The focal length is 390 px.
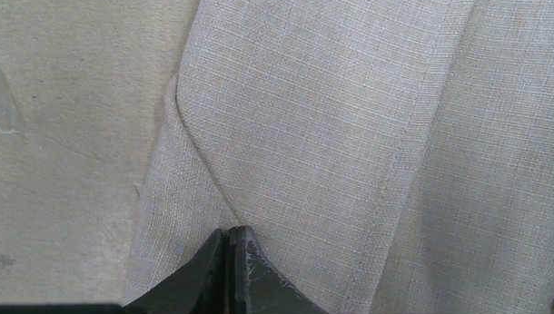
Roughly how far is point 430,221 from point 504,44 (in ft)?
0.236

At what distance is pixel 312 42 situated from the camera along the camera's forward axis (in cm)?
14.7

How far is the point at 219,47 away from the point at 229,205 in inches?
2.37

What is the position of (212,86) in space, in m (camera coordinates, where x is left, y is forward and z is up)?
(0.024, 0.147, 0.026)

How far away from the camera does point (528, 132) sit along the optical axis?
15.1cm

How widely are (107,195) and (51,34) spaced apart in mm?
65

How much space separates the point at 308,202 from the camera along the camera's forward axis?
0.500 feet

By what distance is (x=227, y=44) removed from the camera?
0.146 metres

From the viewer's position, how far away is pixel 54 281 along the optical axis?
0.151 m

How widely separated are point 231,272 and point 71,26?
0.110m

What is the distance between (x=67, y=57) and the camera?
14.6 centimetres

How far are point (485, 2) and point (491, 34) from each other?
0.47 inches

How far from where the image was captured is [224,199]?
0.151 meters

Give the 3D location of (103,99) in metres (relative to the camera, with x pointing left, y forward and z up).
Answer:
(0.067, 0.148, 0.022)

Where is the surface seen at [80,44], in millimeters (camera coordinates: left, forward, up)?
(75, 146, 43)

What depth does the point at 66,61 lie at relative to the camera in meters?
0.146

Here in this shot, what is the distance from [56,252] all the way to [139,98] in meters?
0.071

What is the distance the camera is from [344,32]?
147mm
